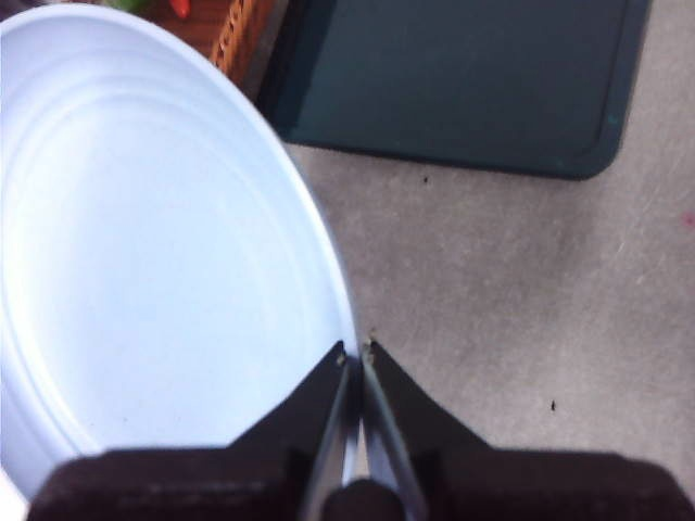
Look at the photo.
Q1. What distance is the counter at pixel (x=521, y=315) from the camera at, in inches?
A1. 11.9

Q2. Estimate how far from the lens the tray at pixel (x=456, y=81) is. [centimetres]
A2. 35.0

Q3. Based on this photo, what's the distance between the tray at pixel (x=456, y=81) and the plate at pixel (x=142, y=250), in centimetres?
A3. 26.0

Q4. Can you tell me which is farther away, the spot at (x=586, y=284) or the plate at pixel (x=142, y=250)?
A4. spot at (x=586, y=284)

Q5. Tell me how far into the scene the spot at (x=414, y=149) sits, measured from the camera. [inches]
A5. 13.6

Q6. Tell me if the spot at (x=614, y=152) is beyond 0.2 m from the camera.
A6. Yes.

